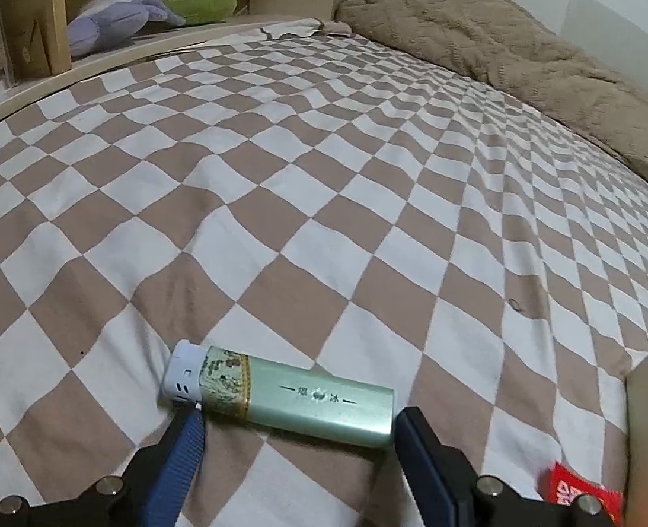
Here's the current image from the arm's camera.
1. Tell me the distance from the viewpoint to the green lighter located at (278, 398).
It's roughly 11 centimeters from the lens.
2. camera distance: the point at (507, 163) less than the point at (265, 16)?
Yes
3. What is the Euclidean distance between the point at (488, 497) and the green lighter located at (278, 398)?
Best guess: 7 centimeters.
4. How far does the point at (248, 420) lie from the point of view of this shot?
It's roughly 11 centimeters from the lens.
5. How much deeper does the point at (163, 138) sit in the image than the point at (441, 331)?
7 centimeters, approximately.
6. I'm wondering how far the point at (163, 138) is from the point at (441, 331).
About 22 centimeters.
